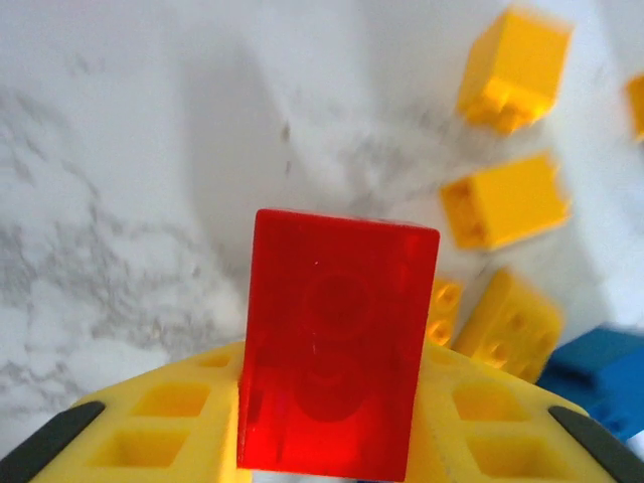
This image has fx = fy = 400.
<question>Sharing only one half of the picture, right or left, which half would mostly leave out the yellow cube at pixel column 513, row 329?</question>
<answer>left</answer>
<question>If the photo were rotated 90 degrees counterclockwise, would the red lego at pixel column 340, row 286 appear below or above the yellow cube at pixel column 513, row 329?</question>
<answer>below</answer>
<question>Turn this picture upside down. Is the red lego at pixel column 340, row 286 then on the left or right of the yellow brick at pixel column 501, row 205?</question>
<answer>right</answer>
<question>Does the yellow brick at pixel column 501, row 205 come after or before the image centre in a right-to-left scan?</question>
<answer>before</answer>
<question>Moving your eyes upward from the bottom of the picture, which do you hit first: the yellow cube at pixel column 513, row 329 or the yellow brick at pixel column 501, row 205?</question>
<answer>the yellow cube</answer>
